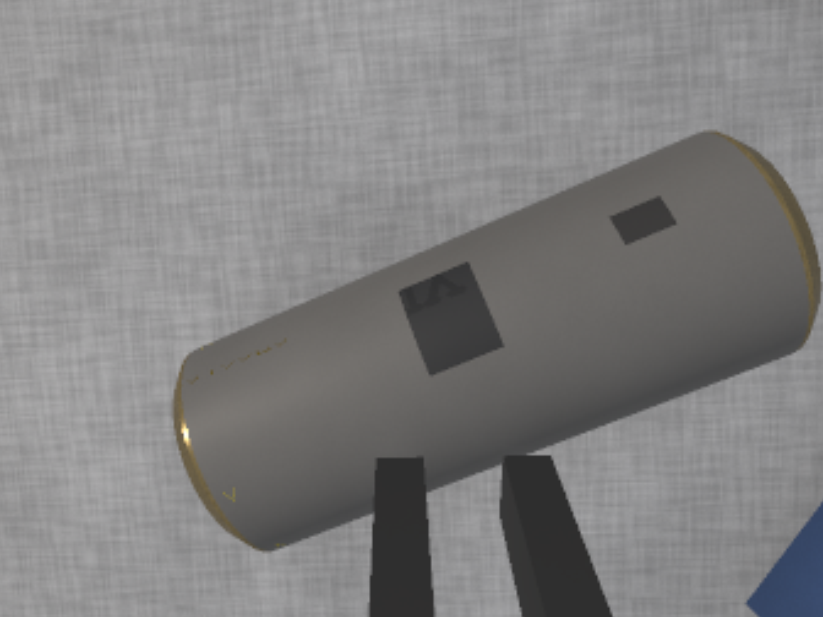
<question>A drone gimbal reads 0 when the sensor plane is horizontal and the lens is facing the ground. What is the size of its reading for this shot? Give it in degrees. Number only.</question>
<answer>4</answer>
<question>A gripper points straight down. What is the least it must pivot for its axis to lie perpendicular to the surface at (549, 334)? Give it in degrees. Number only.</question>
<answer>0</answer>
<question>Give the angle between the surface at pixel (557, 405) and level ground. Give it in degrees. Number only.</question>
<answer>33</answer>
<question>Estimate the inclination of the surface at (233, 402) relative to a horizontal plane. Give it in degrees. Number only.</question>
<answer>26</answer>
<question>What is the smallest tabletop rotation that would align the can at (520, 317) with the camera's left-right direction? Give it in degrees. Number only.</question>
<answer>23</answer>
